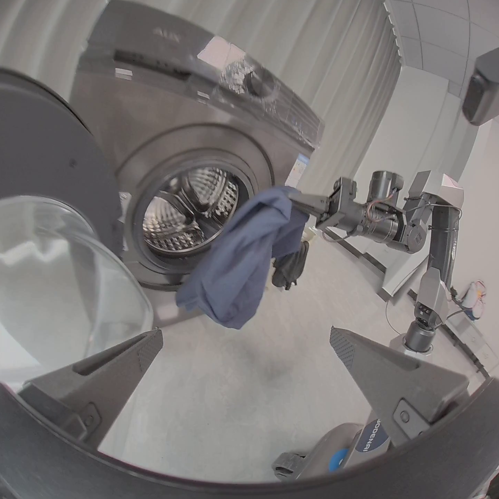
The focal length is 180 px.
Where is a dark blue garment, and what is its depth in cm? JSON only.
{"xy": [227, 283], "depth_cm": 29.1}
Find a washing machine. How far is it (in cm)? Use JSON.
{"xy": [195, 127], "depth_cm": 27.8}
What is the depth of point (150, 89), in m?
0.193
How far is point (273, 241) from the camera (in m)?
0.336
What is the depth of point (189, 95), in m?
0.229
